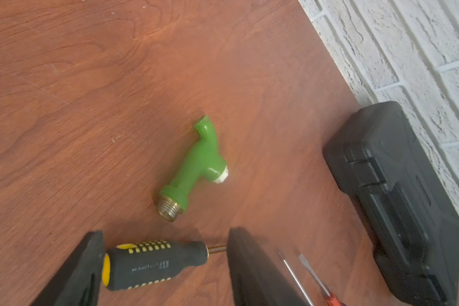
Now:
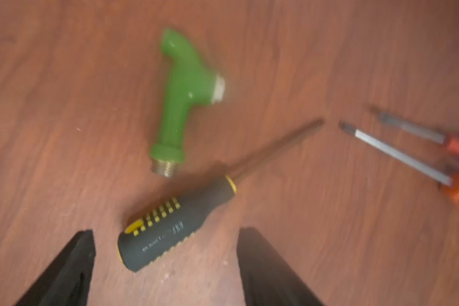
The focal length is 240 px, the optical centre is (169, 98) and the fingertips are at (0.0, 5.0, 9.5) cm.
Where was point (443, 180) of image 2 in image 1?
out of view
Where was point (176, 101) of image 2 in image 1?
[194, 166]
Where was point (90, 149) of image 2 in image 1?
[113, 161]
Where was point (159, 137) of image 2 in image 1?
[174, 183]
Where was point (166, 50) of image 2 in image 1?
[198, 128]
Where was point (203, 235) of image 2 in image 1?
[164, 290]
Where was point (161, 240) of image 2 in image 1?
[149, 268]
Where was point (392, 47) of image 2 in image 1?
[312, 213]
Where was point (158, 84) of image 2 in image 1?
[181, 146]
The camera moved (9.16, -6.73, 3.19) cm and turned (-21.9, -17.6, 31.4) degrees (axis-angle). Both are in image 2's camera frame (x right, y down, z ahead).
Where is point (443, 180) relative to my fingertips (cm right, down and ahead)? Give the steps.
Same point in image 1: out of view, so can't triangulate
Estimated depth ≈ 21.0 cm
Right of the camera ≈ 24.2 cm
Down from the camera ≈ 6.7 cm
From the fingertips = (right, down, depth) - fingertips = (24.2, 6.7, 21.0) - (0.0, 5.0, 9.5) = (24.2, 1.7, 11.5) cm
Is that point where the fingertips would close? no
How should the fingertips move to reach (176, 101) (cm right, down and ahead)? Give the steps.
Same point in image 1: (194, 166)
Lens distortion: small
Without the rotation = (194, 166) rotated by (21.9, 17.6, -31.4) degrees = (279, 32)
Parallax in x = 279 - 176 = 103 px
Pixels from centre = 279 - 169 = 110 px
Depth = (focal length × move right - pixels from centre × move ahead) / parallax = (240 × 9.16 - 110 × 3.19) / 103 = (2198.4 - 350.9) / 103 = 1847.5 / 103 = 17.9 cm
Right of the camera = (x - centre x) × depth / focal length = (176 - 169) × 17.9 / 240 = 0.5 cm
Down from the camera = (y - centre y) × depth / focal length = (101 - 98) × 17.9 / 240 = 0.2 cm
From the fingertips = (right, down, depth) - fingertips = (0.5, 0.2, 17.9) - (0.0, 5.0, 9.5) = (0.5, -4.8, 8.4) cm
Is that point where the fingertips would close? no
